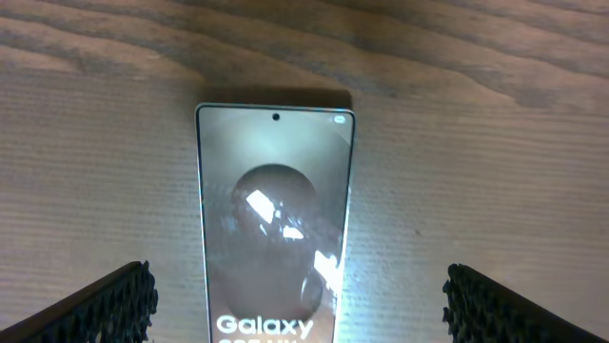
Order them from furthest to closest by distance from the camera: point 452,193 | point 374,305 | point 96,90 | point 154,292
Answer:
point 374,305 > point 452,193 > point 96,90 > point 154,292

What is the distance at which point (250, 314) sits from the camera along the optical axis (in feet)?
0.604

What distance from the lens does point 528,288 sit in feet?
0.655

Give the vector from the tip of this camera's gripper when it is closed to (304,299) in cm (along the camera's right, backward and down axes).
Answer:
(0.0, -8.7, 4.2)

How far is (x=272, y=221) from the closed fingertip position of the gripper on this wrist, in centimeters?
7.2

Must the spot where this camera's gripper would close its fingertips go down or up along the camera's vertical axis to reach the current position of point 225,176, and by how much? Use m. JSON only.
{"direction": "up", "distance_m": 0.031}

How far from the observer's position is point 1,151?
156 millimetres

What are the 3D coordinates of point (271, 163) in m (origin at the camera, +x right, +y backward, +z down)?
(-0.017, -0.154, -0.004)

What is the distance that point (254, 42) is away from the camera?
0.148 metres

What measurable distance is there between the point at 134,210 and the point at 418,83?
0.166 metres

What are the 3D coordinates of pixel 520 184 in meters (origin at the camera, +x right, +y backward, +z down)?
(0.124, -0.178, 0.007)

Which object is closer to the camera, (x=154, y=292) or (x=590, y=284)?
(x=154, y=292)

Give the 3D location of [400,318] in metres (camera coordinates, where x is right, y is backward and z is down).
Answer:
(0.061, -0.201, 0.096)

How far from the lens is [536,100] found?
0.537 ft

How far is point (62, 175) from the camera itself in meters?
0.161

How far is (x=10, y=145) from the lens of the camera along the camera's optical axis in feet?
0.509

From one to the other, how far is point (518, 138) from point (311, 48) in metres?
0.123

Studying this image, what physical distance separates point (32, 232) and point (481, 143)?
253 mm

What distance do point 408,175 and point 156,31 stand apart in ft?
0.482

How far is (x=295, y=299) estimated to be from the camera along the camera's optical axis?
0.597 ft

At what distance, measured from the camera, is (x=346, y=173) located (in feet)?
0.516

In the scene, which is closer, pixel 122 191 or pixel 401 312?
pixel 122 191

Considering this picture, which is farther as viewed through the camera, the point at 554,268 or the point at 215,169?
the point at 554,268

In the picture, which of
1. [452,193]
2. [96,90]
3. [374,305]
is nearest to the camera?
[96,90]

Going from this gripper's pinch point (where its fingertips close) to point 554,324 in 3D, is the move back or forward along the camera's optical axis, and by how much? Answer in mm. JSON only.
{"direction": "back", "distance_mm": 34}

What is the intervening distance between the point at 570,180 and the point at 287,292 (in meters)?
0.178

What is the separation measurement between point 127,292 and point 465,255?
0.182m
